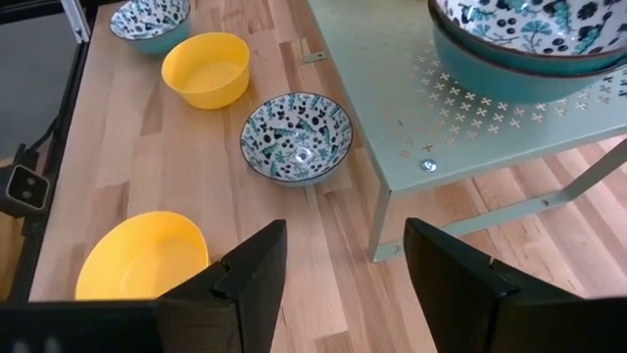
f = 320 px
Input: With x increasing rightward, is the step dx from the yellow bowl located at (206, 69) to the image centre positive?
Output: yes
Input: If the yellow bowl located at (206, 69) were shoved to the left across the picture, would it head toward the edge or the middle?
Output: the edge
